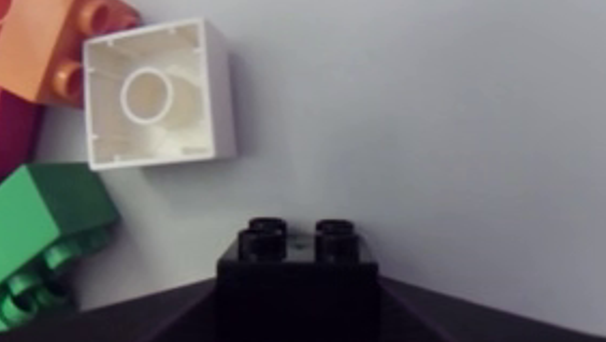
Q: Along the viewing direction, how far away is the green brick at (37, 226)?
A: 10.0 centimetres.
Q: Could you work out the distance between the white brick at (157, 95) and the green brick at (37, 226)?
A: 4.2 centimetres.
Q: Distance, pixel (168, 26) to pixel (503, 72)?
A: 8.4 centimetres.
Q: Can you tell how far pixel (503, 72) is from the camera?
A: 11.7 centimetres.
Q: Tell me the distance from the viewpoint to the black brick at (299, 285).
A: 9.4 centimetres.
Q: Less than 5 centimetres between the lens and the orange brick at (37, 11)?
A: Nope.
Q: What is the direct line distance between the black brick at (299, 285) and pixel (155, 162)?
A: 4.1 centimetres.
Q: Estimate depth: the white brick at (157, 95).
A: 10.8 centimetres.
